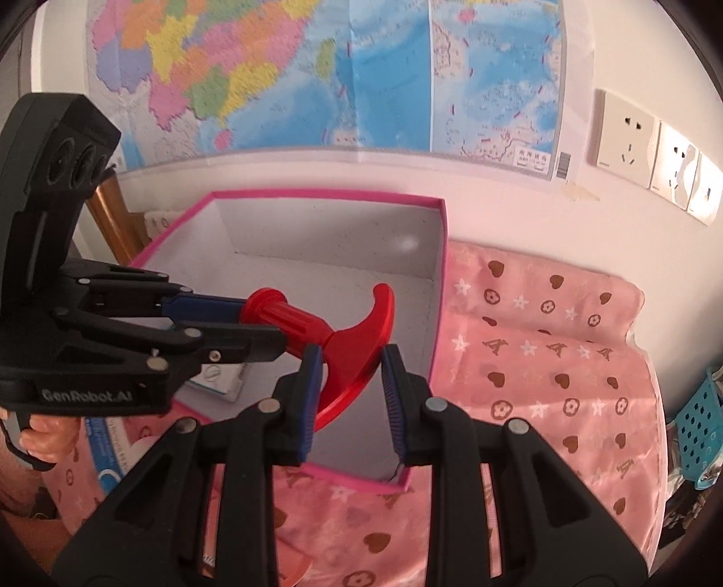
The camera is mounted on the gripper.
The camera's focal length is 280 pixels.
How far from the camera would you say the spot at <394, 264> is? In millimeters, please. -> 322 mm
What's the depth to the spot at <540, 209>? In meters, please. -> 0.240 m
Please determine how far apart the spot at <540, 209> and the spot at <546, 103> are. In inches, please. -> 4.6 in
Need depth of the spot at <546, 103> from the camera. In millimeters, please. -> 169 mm
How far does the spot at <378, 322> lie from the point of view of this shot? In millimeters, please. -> 132 mm
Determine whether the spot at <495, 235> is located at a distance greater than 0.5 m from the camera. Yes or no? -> No
